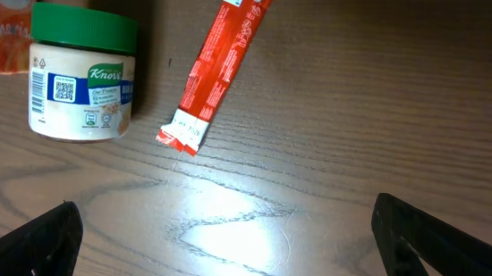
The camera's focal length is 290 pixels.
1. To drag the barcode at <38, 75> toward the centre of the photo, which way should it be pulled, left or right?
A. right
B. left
A
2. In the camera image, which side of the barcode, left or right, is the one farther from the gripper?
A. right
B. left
B
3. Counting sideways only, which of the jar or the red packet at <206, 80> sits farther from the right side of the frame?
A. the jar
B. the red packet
A
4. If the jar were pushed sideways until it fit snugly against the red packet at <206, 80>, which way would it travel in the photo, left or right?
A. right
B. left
A
